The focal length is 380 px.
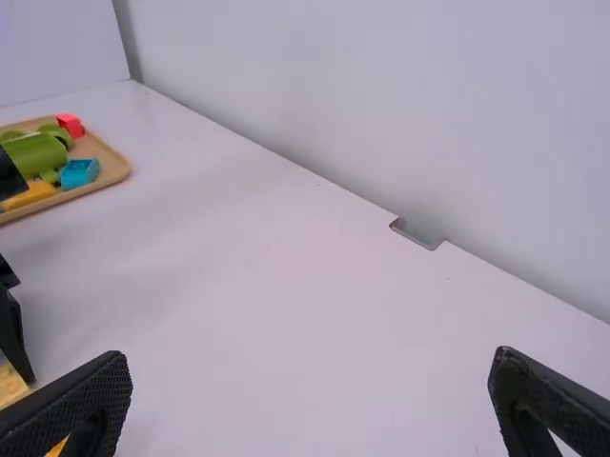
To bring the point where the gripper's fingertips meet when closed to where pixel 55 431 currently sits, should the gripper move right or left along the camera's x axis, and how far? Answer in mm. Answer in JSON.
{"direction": "left", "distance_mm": 47}

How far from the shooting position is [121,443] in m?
0.26

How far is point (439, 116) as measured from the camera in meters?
0.42

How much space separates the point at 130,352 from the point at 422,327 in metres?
0.26

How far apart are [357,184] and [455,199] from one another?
0.477ft

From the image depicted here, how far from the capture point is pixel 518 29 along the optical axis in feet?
1.08

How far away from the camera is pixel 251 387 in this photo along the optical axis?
299 millimetres

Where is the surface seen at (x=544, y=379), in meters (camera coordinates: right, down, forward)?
(0.047, 0.029, 0.073)

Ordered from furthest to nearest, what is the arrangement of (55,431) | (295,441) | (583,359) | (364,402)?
1. (583,359)
2. (364,402)
3. (295,441)
4. (55,431)

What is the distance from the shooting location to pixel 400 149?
0.47 m

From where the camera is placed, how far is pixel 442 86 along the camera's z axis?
40.0cm

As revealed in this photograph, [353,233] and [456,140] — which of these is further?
[353,233]

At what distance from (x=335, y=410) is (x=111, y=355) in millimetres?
237

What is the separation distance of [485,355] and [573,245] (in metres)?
0.16

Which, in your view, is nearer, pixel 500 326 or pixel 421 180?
pixel 500 326

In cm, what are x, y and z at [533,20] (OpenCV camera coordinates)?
(19.7, -18.5, 32.1)

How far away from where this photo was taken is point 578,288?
1.294 feet

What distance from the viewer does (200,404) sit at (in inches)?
11.31

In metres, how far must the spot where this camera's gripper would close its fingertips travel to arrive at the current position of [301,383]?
0.23

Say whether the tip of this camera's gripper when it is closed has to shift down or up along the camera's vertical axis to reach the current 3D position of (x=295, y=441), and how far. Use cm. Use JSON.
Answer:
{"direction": "down", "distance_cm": 11.7}

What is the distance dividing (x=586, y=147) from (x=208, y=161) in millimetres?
472

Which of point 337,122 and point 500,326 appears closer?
point 500,326

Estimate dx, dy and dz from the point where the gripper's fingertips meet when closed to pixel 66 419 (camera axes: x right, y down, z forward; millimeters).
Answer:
(-47, 1, -23)

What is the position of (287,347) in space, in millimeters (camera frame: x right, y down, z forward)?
(-17, 101, 329)

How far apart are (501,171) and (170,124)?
0.55 m

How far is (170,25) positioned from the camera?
0.69m

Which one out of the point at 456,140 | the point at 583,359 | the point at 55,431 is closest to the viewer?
the point at 55,431
